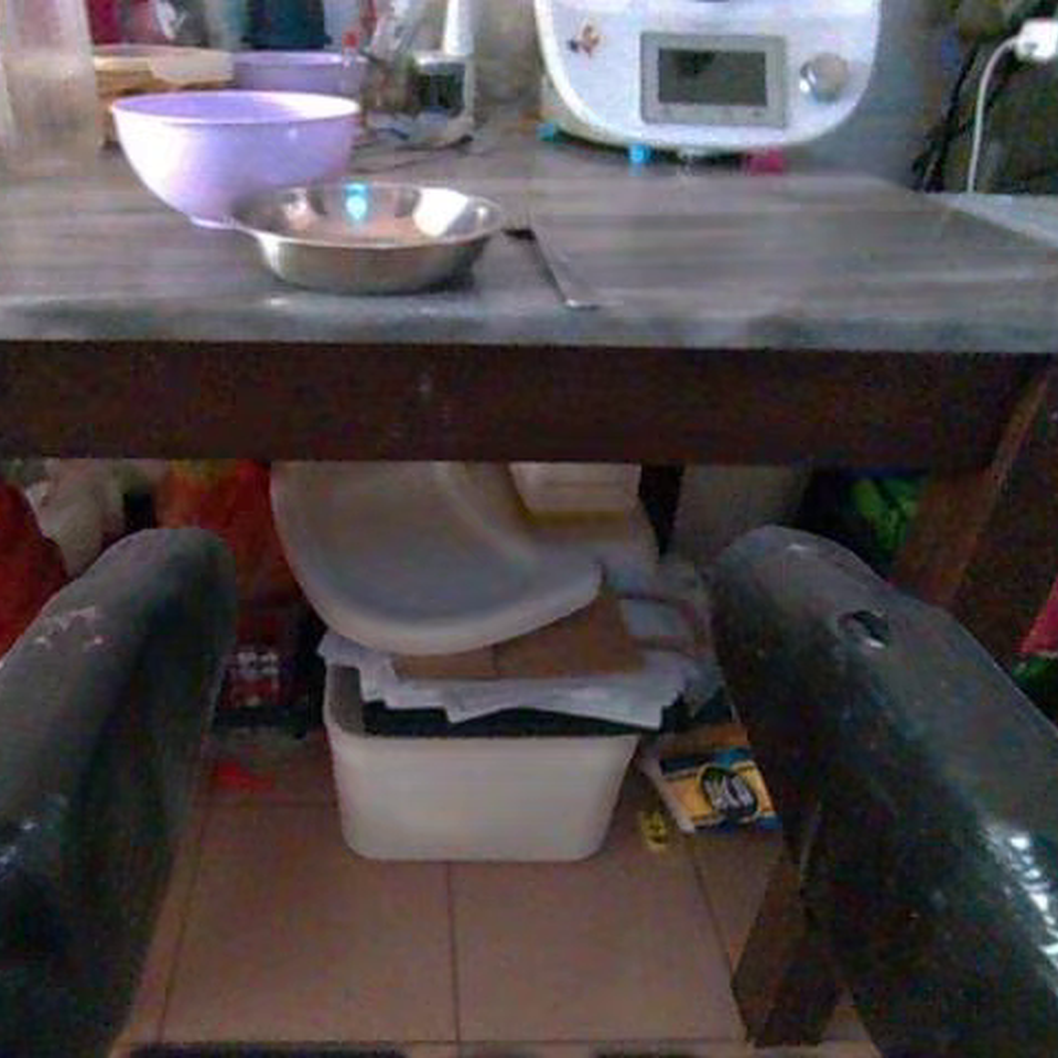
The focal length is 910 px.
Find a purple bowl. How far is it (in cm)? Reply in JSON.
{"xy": [232, 148], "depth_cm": 46.5}
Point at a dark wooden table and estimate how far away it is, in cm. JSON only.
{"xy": [369, 397], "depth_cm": 43.3}
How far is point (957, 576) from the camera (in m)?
0.525
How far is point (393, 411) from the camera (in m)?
0.438
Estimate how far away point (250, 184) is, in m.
0.481
